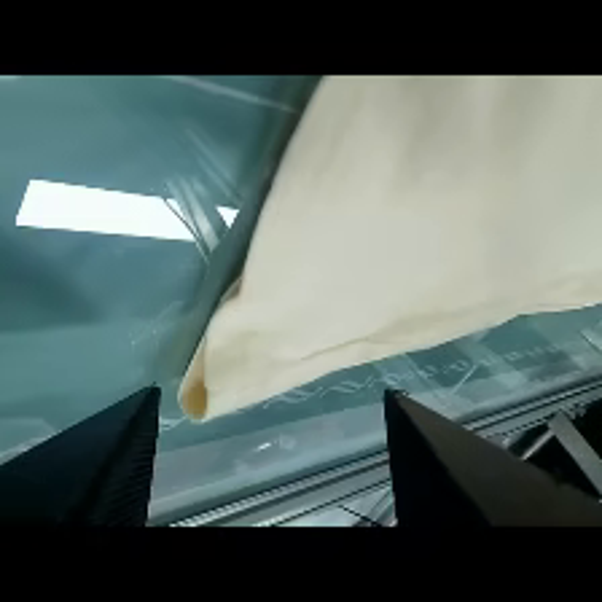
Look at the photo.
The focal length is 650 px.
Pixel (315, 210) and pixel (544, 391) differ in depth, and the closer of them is pixel (315, 210).
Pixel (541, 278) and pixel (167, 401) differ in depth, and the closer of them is pixel (167, 401).
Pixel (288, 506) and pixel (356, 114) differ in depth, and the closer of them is pixel (356, 114).
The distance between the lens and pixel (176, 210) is 16 cm.
